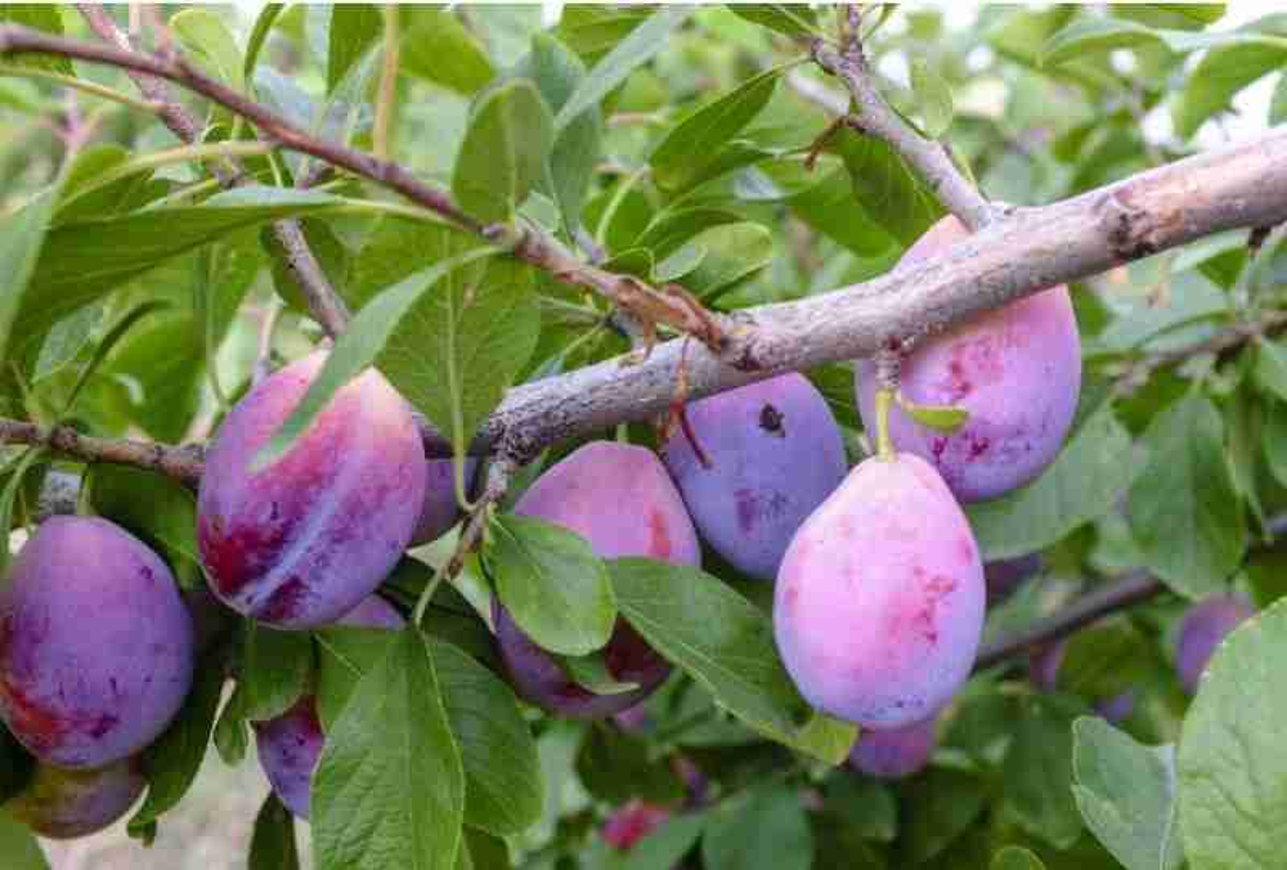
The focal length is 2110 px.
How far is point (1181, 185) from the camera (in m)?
0.38
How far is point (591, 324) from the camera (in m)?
0.47
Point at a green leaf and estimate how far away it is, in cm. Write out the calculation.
Pixel: (142, 248)
Endpoints: (7, 296), (332, 196)
Apparent size = √((332 − 7)² + (296 − 196)²) = 340 px
True size ≈ 6.1 cm
Distance from the camera = focal length × true size ÷ apparent size = 2110 × 6.1 ÷ 340 = 37.9 cm
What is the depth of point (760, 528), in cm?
44.7
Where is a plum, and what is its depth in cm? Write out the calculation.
Pixel: (990, 385)
Endpoints: (964, 227), (970, 500)
Apparent size = √((970 − 964)² + (500 − 227)²) = 273 px
True size ≈ 5.3 cm
Distance from the camera = focal length × true size ÷ apparent size = 2110 × 5.3 ÷ 273 = 41.0 cm
